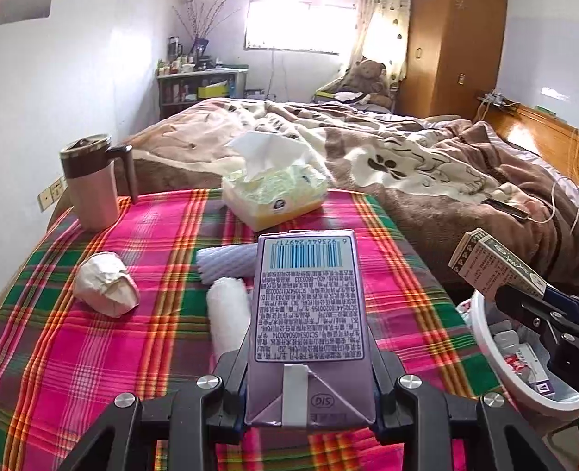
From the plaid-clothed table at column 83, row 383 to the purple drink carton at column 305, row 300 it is twenty-four centimetres.
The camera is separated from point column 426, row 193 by seventy-two centimetres.
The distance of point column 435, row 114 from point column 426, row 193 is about one hundred forty-nine centimetres.
